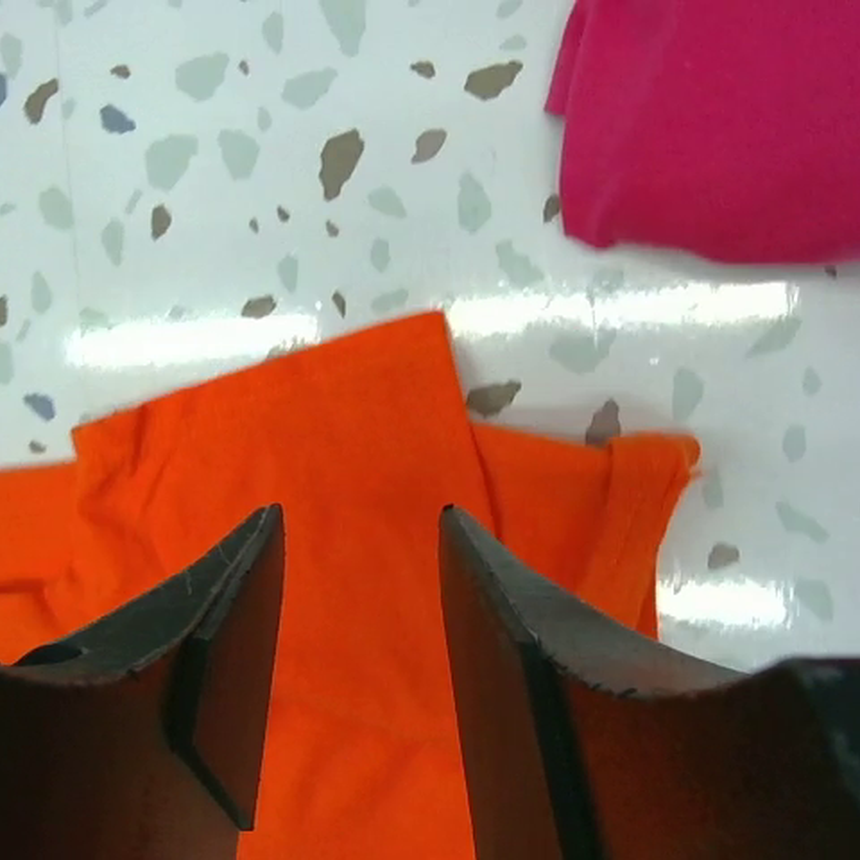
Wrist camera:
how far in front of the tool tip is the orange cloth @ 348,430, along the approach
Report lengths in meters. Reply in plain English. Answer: The remaining forward travel before the fingers are even with the orange cloth @ 348,430 is 0.084 meters.
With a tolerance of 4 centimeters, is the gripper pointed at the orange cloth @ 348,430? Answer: No.
